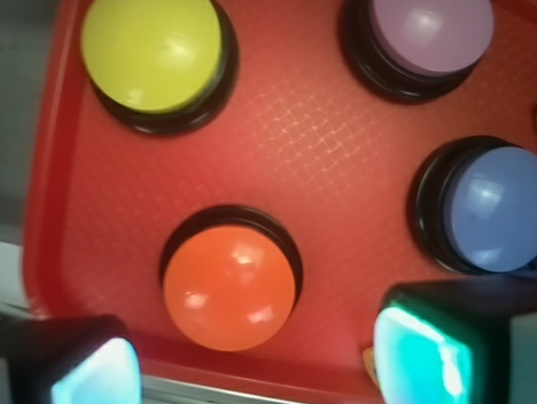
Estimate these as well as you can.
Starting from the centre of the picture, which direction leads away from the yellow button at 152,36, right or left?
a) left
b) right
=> b
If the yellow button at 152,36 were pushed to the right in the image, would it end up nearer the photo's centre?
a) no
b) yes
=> b
